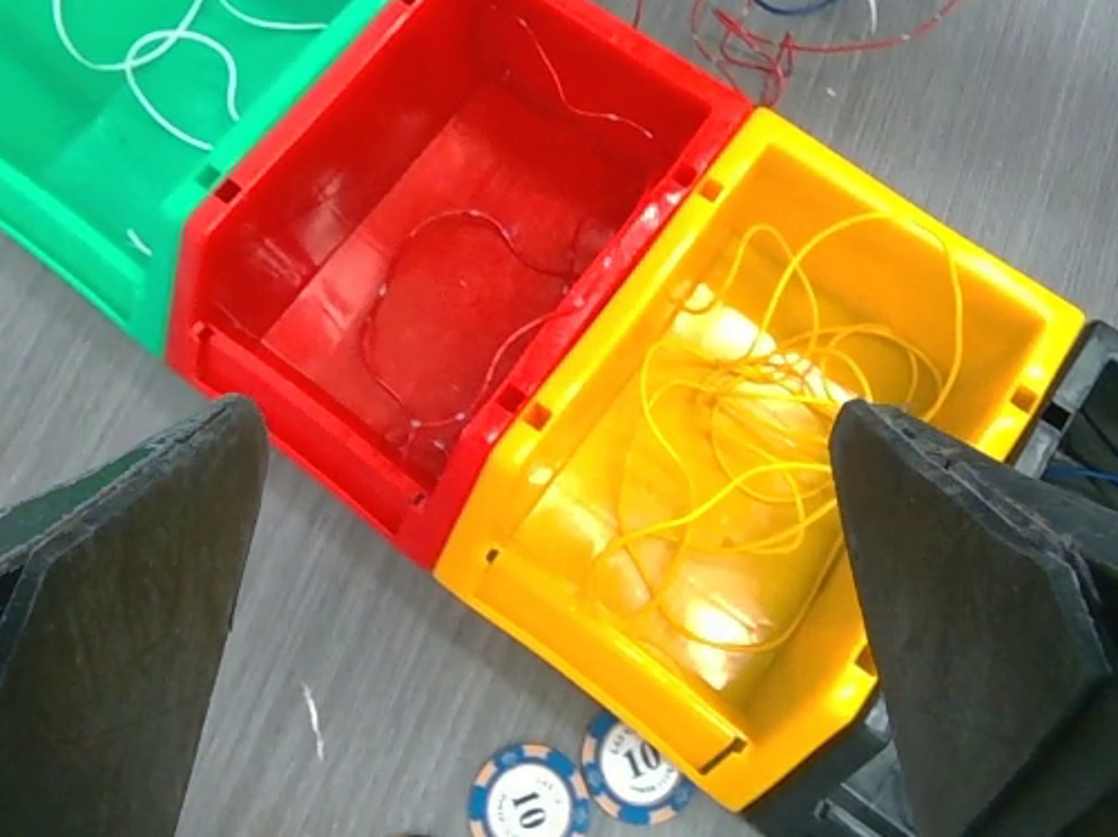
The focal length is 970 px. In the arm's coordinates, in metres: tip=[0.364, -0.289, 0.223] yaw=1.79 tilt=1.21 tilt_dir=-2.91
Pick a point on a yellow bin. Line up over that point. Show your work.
Yellow bin: pixel (643, 547)
Where the gripper would land: (594, 547)
Error right in the image ≈ 0.017 m
Error up in the image ≈ 0.000 m
Image right, in the arm's axes = (cos(yaw), sin(yaw)) = (cos(1.79), sin(1.79)) = (-0.217, 0.976)
Image up, in the arm's axes = (-sin(yaw), cos(yaw)) = (-0.976, -0.217)
Move = error right × image right + error up × image up = 0.017 × (-0.217, 0.976) + 0.000 × (-0.976, -0.217) = (-0.004, 0.017) m
Goal = tip + move = (0.364, -0.289) + (-0.004, 0.017) = (0.360, -0.272) m
Distance to move = √((-0.004)² + 0.017²) = 0.017 m
Already lined up (within 0.02 m)? 0.017 < 0.02, so yes
